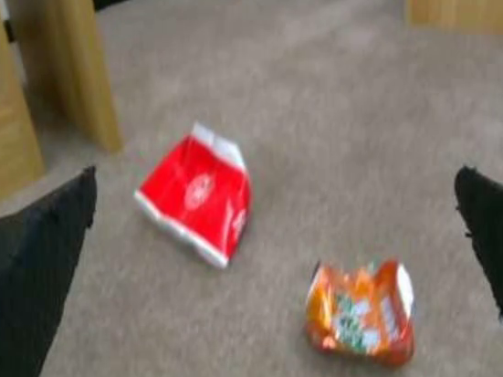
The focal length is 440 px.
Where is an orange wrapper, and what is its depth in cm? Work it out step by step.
Pixel: (361, 312)
Edges: (306, 313), (413, 313)
Size in pixels = 413 − 306 = 107 px
Physical size ≈ 8.9 cm
Distance = focal length × physical size ÷ size in pixels = 440 × 8.9 ÷ 107 = 36.6 cm
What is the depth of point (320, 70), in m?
0.840
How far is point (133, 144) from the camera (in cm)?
71.3
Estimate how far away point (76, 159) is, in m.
0.698
